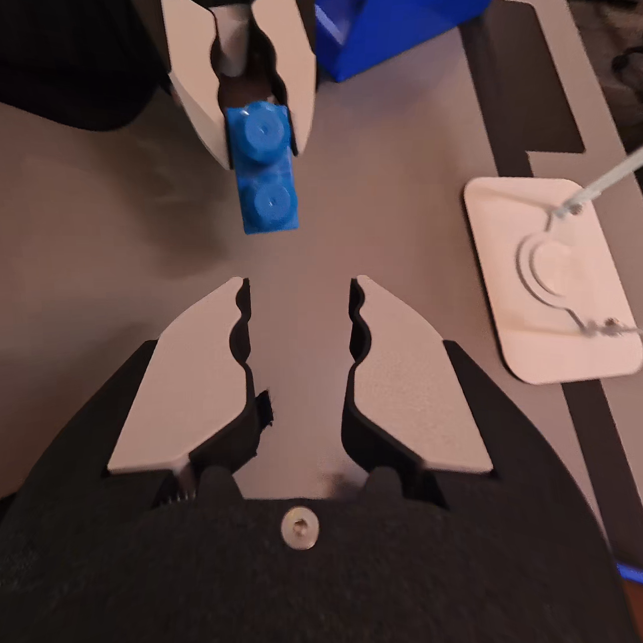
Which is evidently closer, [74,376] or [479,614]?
[479,614]

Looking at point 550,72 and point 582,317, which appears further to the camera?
point 550,72

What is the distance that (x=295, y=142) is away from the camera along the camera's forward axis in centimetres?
17.7

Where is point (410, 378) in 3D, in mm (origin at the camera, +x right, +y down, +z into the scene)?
(22, 14, 84)

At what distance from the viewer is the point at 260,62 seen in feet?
0.71

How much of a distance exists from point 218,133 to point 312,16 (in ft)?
0.29

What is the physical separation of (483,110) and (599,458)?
400 millimetres

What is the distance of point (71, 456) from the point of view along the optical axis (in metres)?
0.06

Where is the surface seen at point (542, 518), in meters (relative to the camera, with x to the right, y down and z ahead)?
(0.037, 0.033, 0.059)

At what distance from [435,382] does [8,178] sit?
1.231 ft

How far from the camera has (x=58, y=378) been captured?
0.24 metres

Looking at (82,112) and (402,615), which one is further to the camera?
(82,112)

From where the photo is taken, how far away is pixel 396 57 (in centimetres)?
38.5

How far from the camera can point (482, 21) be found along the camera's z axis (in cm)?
43.2

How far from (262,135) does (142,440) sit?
138 millimetres

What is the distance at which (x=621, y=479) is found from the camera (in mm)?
333

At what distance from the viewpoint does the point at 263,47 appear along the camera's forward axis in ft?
0.58

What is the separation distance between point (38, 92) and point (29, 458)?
1.018 feet

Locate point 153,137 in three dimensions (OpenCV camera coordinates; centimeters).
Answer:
(-16.5, -18.0, 29.3)

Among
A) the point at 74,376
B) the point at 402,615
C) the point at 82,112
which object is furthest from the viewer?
the point at 82,112

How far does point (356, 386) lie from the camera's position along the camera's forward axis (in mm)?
80

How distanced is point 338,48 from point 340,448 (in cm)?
38.2

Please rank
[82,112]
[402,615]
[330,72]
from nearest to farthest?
1. [402,615]
2. [82,112]
3. [330,72]
